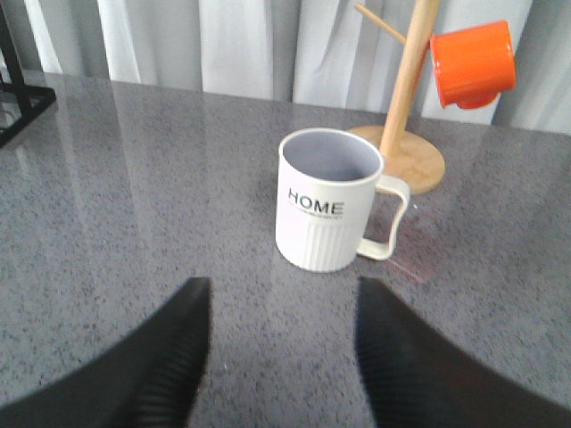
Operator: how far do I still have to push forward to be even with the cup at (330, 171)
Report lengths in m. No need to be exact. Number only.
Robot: 0.28
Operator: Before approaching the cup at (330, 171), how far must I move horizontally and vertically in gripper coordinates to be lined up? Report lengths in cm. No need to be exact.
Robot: right 4, down 4
